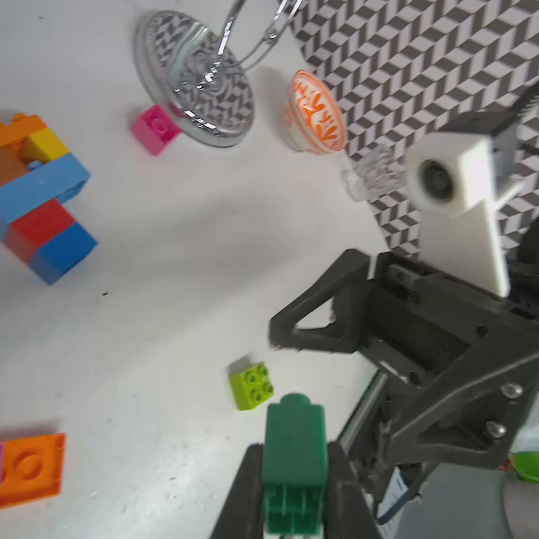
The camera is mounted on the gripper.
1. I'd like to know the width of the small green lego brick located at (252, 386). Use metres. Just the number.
0.036
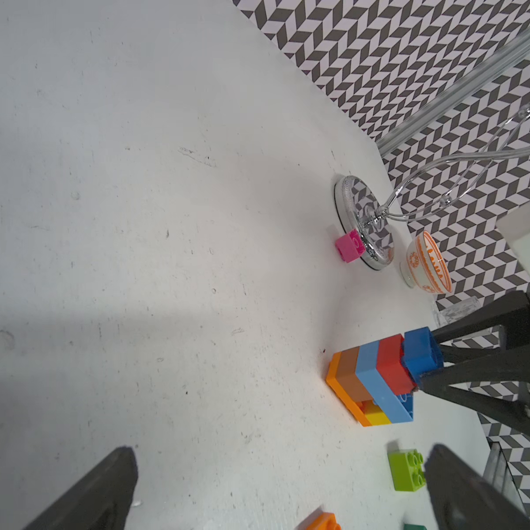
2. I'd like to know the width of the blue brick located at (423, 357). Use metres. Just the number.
0.030
